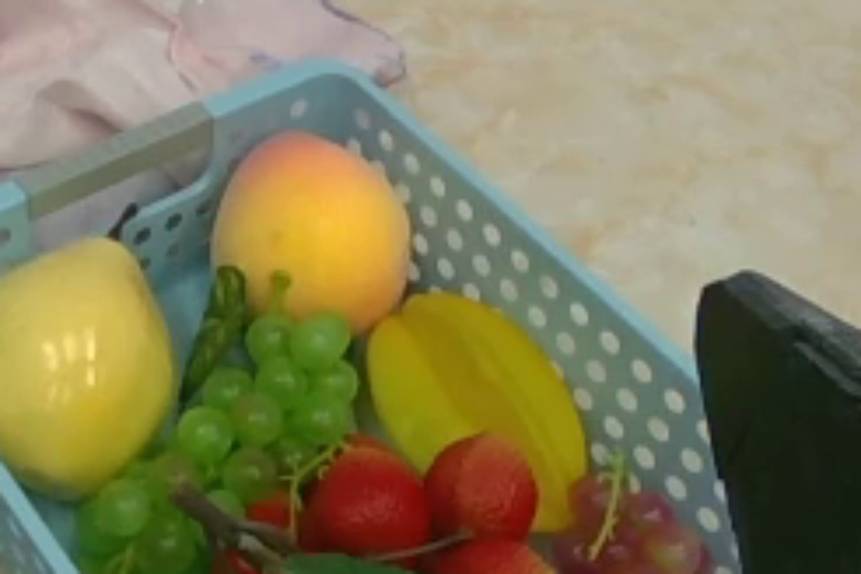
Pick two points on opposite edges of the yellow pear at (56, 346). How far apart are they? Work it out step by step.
Real size ≈ 7.7 cm
Edges: (17, 267), (120, 473)
Size in the image = √((120 - 17)² + (473 - 267)²) = 230 px
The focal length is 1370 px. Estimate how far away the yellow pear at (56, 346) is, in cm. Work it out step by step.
Distance from the camera = focal length · real size / size in the image = 1370 · 7.7 / 230 = 45.9 cm
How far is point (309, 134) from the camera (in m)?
0.531
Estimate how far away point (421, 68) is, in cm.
68.4
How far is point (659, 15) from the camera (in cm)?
74.0
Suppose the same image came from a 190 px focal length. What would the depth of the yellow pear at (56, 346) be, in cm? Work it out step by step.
Distance from the camera = focal length · real size / size in the image = 190 · 7.7 / 230 = 6.4 cm
